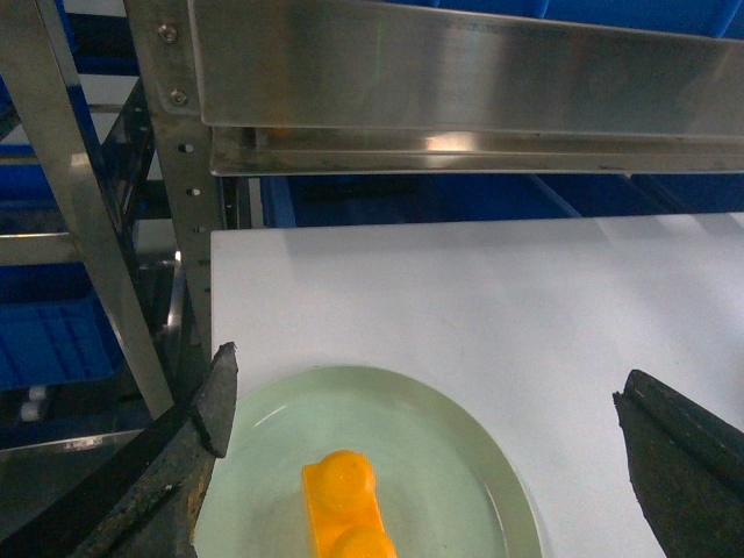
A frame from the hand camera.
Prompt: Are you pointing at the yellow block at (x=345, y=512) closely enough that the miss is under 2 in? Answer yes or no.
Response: no

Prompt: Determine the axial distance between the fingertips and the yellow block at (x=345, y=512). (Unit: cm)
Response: Around 4.5 cm forward.

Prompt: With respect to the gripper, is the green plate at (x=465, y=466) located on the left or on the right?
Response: That's right.

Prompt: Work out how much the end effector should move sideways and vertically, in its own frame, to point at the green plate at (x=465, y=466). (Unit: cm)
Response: Move the gripper 3.6 cm right and 14.8 cm down.

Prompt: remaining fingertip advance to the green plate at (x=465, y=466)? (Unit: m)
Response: The green plate at (x=465, y=466): 0.101 m.

